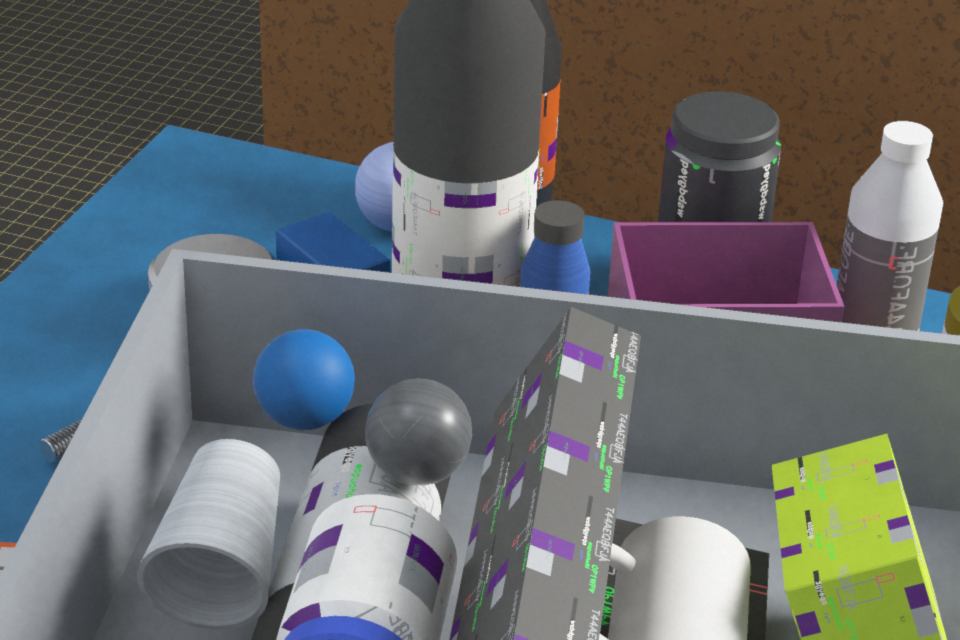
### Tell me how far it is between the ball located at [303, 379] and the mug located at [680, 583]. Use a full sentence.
Measured in 3D, the distance from the ball located at [303, 379] to the mug located at [680, 583] is 0.9 feet.

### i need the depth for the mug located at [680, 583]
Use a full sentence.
The mug located at [680, 583] lies at roughly 3.1 feet from the camera.

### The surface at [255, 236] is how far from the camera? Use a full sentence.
From where the picture was taken, the surface at [255, 236] is about 4.7 feet away.

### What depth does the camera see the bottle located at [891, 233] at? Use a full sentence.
The depth of the bottle located at [891, 233] is 4.1 feet.

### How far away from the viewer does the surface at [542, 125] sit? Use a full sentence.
Along the camera's viewing axis, the surface at [542, 125] is 4.5 feet out.

